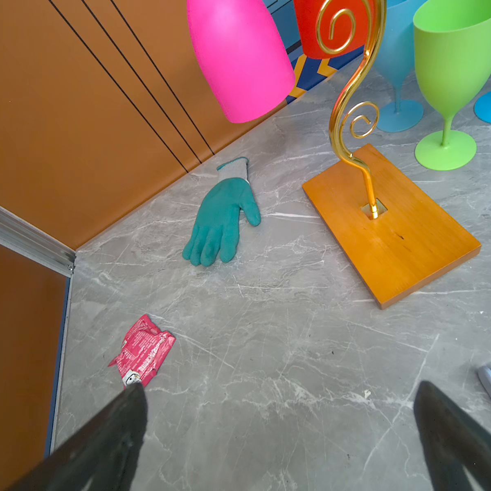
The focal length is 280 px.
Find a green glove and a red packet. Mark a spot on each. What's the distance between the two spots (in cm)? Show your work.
Green glove: pixel (215, 229), depth ≈ 45.3 cm
Red packet: pixel (147, 343), depth ≈ 38.9 cm
Offset across the image ≈ 17.3 cm
Depth offset = 45.3 − 38.9 = 6.4 cm
Straight-line distance = √(offset across the image² + depth offset²) = √(17.3² + 6.4²) = 18.4 cm
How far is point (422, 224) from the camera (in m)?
0.322
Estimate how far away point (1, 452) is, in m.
0.356
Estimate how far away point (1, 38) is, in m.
0.402
